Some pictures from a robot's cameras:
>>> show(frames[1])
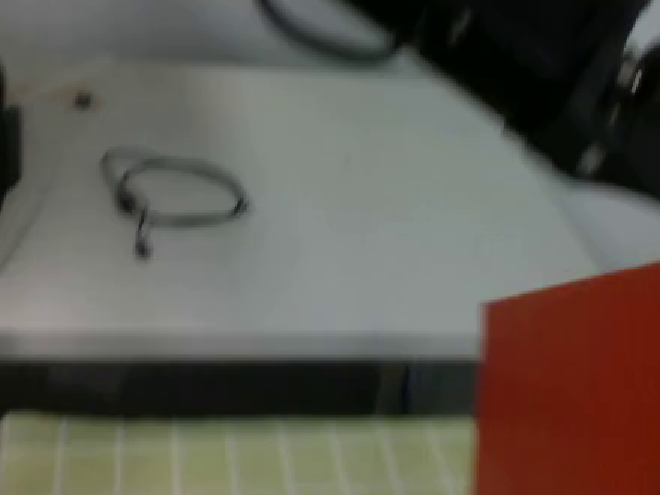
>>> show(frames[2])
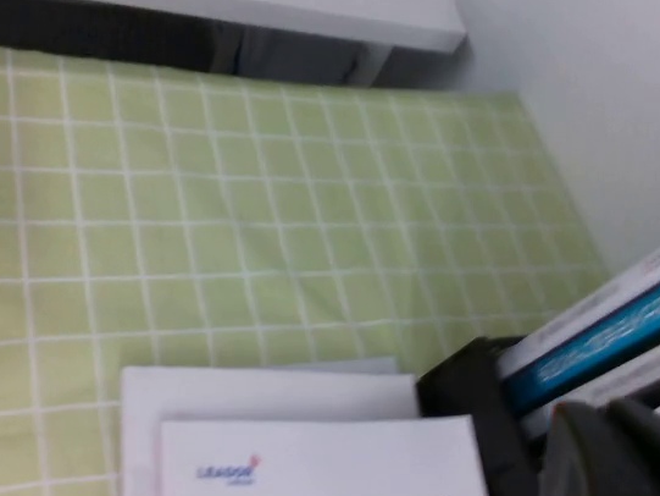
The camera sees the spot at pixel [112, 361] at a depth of 49.2 centimetres.
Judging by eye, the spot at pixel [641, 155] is 71.4 centimetres from the camera.
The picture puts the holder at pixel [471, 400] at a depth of 53.0 centimetres.
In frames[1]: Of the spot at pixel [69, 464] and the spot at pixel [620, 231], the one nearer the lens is the spot at pixel [69, 464].
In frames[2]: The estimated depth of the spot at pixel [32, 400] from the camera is 45.9 centimetres.
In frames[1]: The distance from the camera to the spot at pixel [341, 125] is 103.8 centimetres.
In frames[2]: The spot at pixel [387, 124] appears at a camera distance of 72.1 centimetres.
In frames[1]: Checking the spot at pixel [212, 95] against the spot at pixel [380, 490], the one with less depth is the spot at pixel [380, 490].
